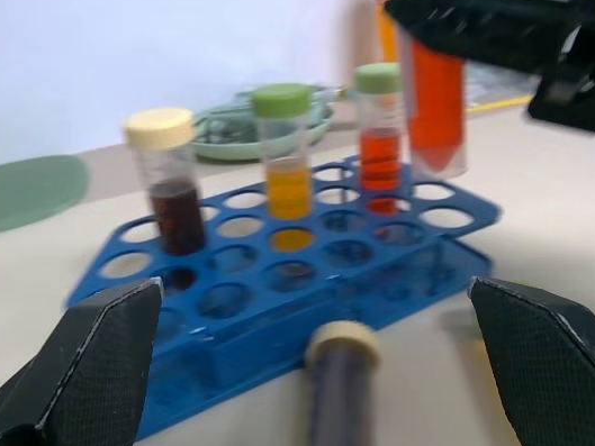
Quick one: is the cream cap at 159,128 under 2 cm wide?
No
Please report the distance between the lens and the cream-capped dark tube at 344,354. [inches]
Approx. 7.9 in
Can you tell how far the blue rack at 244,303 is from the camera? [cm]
Approx. 21.4 cm
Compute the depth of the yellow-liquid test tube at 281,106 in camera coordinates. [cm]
Approx. 23.8 cm
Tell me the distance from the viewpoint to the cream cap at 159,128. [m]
Approx. 0.213 m
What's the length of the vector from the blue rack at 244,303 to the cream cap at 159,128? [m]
Approx. 0.092 m
